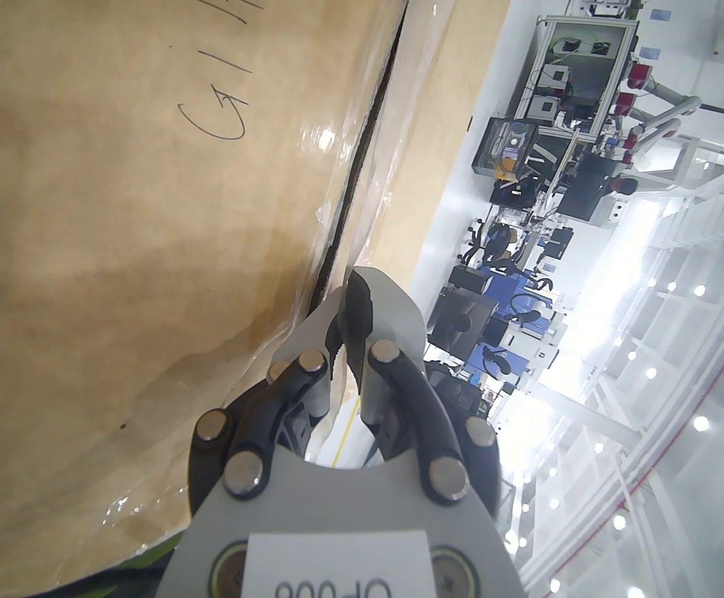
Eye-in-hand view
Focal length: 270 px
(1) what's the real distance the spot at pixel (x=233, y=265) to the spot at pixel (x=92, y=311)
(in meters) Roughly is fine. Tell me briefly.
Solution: Straight line: 0.04 m.
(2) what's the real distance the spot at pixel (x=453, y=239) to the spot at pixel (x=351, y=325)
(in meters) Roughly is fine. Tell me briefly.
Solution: Straight line: 3.17 m.
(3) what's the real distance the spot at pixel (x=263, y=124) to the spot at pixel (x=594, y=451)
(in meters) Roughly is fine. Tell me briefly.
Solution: Straight line: 7.20 m.
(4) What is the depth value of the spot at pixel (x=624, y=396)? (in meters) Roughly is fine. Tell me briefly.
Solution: Close to 4.85 m.
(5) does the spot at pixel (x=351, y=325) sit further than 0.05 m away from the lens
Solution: yes
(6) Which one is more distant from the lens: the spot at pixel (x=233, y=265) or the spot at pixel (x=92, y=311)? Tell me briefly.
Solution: The farther one is the spot at pixel (x=233, y=265).
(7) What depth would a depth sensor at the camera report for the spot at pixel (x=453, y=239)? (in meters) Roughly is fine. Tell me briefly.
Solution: Roughly 3.01 m.
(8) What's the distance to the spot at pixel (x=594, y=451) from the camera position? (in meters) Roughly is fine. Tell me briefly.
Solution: Its depth is about 4.66 m.
